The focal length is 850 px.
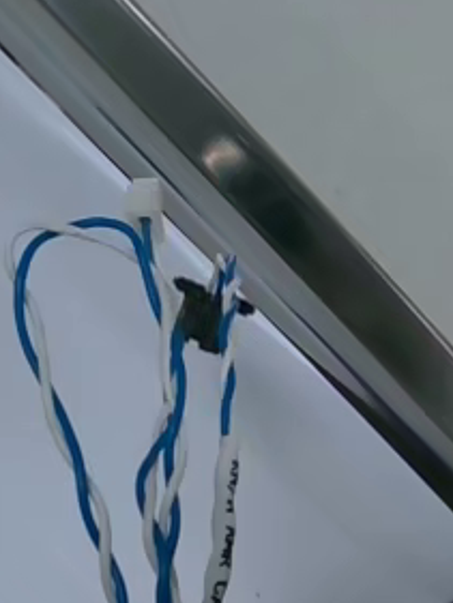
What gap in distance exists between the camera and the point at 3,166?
18.7 centimetres

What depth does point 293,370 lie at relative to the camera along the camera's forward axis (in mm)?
190

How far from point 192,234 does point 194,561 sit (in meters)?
0.075

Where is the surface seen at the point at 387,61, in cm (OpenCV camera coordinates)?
(3.4, -5.0, 18.9)

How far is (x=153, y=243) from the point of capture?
18.5 cm

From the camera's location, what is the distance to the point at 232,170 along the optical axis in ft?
0.520

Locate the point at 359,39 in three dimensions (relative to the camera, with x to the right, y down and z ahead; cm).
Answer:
(2.8, -5.4, 18.8)

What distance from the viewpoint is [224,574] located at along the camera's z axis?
19.3cm

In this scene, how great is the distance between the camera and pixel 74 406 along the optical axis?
19.1cm

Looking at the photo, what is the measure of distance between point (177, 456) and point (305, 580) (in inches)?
1.69

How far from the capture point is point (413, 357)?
161 mm

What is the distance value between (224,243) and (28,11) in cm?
6.0

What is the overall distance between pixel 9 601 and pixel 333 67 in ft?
0.468

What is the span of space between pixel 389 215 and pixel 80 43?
7.6cm

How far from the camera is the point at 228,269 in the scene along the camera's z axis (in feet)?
0.592

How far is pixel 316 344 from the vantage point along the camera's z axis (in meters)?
0.187

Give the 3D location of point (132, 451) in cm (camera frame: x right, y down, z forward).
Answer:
(-2.2, 3.5, 19.2)

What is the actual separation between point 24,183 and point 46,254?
0.052 ft
